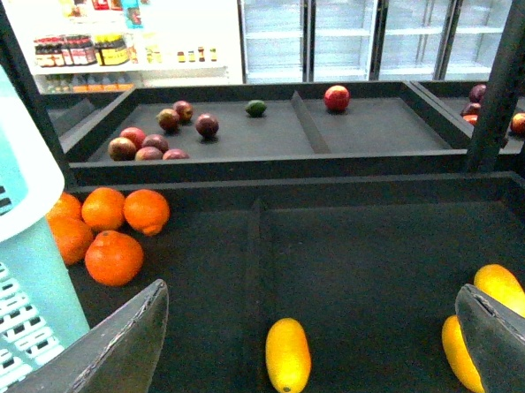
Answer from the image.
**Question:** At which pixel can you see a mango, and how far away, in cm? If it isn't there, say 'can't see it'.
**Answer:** [287, 355], 47 cm

